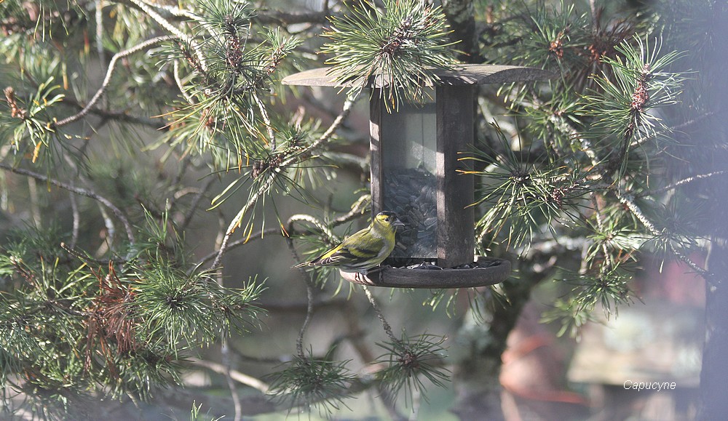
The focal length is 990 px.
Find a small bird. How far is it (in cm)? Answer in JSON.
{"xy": [362, 246], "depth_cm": 104.3}
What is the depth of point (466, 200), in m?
1.065
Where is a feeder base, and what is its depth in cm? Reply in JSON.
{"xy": [436, 275], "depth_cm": 99.0}
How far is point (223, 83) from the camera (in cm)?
99.3
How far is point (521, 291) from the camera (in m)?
1.398
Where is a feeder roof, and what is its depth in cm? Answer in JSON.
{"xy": [444, 75], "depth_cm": 97.3}
